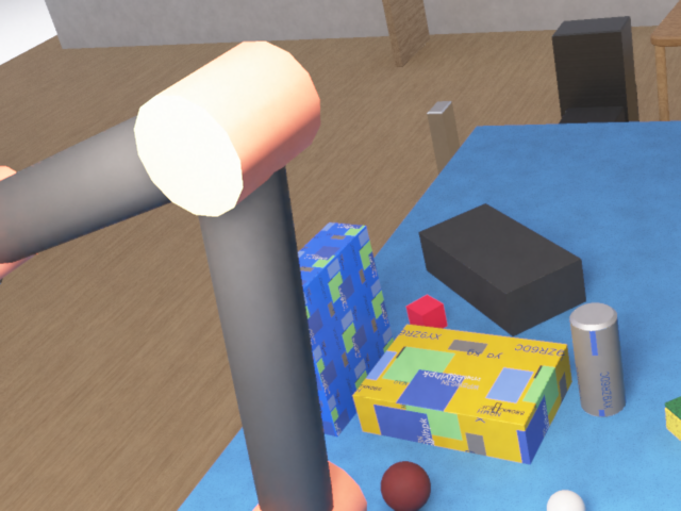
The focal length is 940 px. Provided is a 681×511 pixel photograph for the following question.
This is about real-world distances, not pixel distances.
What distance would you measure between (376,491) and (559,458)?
0.703ft

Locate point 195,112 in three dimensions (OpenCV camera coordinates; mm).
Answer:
(-84, -83, 546)

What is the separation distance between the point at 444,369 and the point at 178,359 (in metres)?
1.53

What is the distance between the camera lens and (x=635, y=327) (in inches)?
49.51

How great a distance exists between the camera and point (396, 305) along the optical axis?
1.44 metres

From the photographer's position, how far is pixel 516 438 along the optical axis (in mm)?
1067

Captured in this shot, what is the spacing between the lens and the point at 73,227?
676mm

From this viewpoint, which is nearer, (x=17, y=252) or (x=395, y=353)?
(x=17, y=252)

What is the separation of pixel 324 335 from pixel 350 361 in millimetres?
76

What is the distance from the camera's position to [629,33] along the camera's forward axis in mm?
2780

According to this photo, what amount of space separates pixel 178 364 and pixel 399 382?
1493mm

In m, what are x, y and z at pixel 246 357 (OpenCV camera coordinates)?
(-0.067, 0.072, 0.668)

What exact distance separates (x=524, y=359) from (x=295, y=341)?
552mm

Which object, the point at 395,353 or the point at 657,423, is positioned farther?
the point at 395,353

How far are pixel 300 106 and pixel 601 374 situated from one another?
2.076ft

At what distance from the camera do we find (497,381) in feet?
3.70

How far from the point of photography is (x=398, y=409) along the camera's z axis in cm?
114.0

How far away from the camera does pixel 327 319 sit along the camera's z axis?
3.786 ft

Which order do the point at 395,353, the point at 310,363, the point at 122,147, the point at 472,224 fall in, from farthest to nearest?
the point at 472,224, the point at 395,353, the point at 310,363, the point at 122,147

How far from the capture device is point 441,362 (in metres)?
1.19

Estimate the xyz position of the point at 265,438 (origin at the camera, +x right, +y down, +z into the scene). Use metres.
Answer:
(-0.057, 0.138, 0.710)

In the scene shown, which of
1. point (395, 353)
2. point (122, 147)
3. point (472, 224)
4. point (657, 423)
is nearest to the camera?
point (122, 147)
